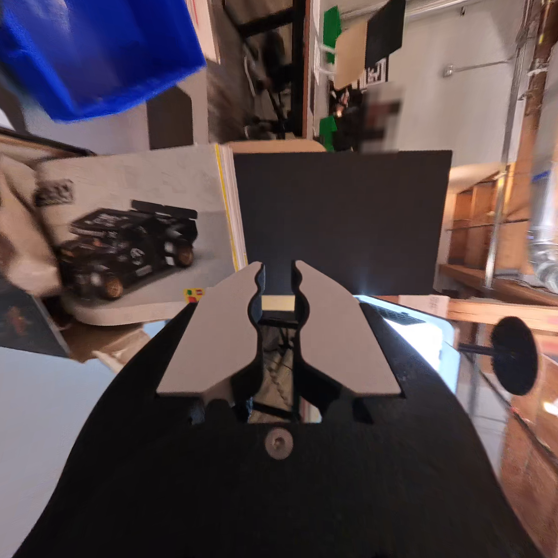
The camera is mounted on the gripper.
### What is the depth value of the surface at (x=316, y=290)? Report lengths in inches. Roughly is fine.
4 in

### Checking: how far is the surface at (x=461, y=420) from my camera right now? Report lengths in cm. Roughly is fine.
6 cm

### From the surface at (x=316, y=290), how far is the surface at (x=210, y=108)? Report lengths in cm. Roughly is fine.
208 cm

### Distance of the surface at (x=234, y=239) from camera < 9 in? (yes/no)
Yes

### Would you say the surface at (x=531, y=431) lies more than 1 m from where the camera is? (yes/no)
Yes

